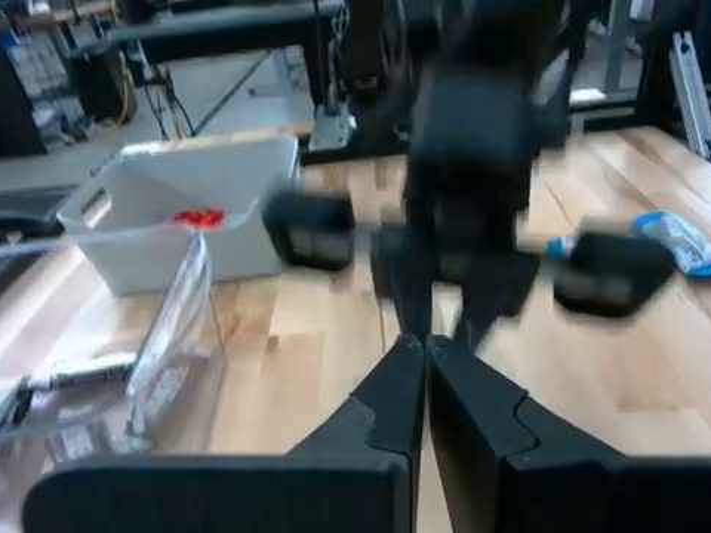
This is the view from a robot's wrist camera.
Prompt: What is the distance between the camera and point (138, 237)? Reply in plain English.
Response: The photo places point (138, 237) at a depth of 388 mm.

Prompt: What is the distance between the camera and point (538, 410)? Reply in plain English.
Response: The photo places point (538, 410) at a depth of 68 mm.

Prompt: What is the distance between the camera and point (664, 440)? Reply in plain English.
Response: The photo places point (664, 440) at a depth of 244 mm.

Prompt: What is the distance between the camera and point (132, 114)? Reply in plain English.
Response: The photo places point (132, 114) at a depth of 4199 mm.

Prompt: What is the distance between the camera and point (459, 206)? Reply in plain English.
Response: The photo places point (459, 206) at a depth of 210 mm.

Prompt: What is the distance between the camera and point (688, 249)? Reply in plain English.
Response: The photo places point (688, 249) at a depth of 354 mm.

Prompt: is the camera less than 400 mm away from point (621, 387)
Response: Yep.

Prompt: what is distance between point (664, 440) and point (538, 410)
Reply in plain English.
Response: Between point (664, 440) and point (538, 410), the distance is 235 mm.

